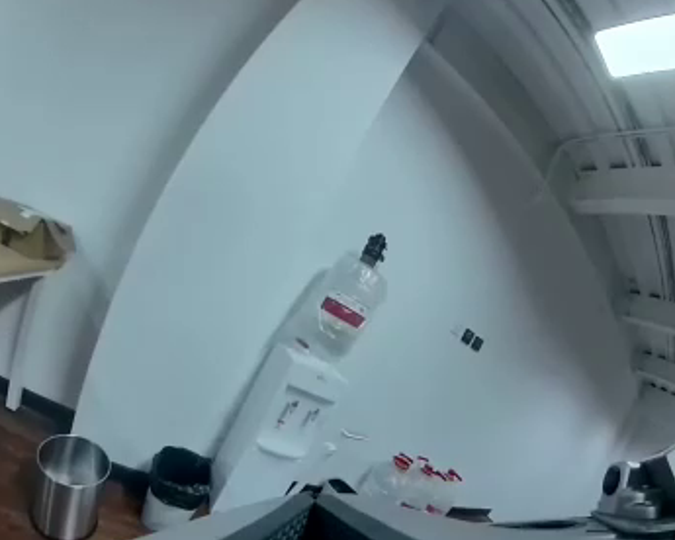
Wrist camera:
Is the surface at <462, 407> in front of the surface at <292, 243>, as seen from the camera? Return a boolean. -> False
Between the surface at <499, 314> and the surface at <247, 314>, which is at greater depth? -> Between the surface at <247, 314> and the surface at <499, 314>, the one that lies farther from the camera is the surface at <499, 314>.
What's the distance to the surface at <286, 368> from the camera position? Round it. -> The surface at <286, 368> has a depth from the camera of 110 centimeters.
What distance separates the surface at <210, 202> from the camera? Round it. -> The distance from the camera to the surface at <210, 202> is 99 centimeters.
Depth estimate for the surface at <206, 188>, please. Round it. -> The surface at <206, 188> sits 98 centimeters from the camera.
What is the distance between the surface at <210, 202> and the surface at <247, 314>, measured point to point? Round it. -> The surface at <247, 314> lies at a distance from the surface at <210, 202> of about 42 centimeters.
